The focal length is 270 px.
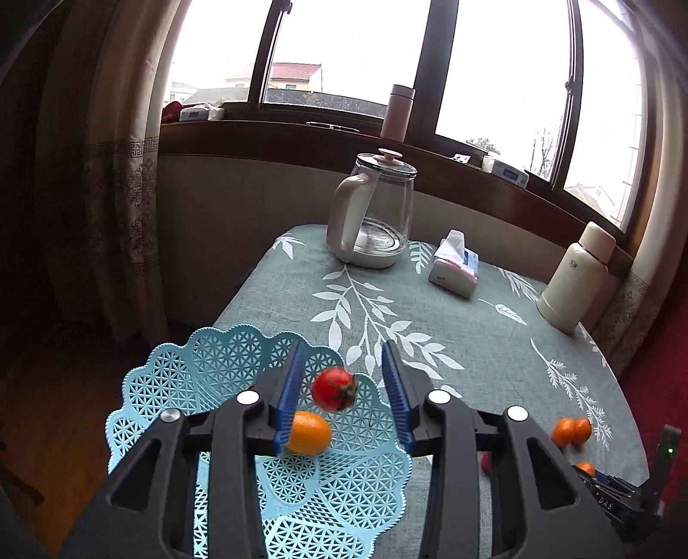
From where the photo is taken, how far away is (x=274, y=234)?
771mm

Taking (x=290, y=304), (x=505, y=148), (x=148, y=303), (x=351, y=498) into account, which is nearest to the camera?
(x=351, y=498)

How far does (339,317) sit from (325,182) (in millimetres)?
458

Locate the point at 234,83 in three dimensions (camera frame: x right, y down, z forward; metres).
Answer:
(-0.361, -0.667, 0.651)

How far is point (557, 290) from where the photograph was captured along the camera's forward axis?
448mm

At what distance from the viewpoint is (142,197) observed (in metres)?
0.628

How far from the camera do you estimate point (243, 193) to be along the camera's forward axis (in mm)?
717

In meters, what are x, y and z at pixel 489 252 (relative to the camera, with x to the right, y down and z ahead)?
(0.447, -0.089, 0.710)

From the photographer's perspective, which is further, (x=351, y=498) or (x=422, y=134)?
(x=422, y=134)

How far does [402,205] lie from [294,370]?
1.362ft

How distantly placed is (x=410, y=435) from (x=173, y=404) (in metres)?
0.197

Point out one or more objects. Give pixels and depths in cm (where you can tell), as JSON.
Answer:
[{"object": "blue basket", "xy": [181, 387], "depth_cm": 18.1}, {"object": "tomato", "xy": [334, 388]}]

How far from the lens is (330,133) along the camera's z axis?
612 millimetres

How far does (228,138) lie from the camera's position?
63.8cm

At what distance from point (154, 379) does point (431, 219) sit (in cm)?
70.9

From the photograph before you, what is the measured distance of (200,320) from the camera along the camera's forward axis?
100.5cm

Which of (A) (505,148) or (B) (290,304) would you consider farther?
(A) (505,148)

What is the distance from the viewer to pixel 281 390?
0.081m
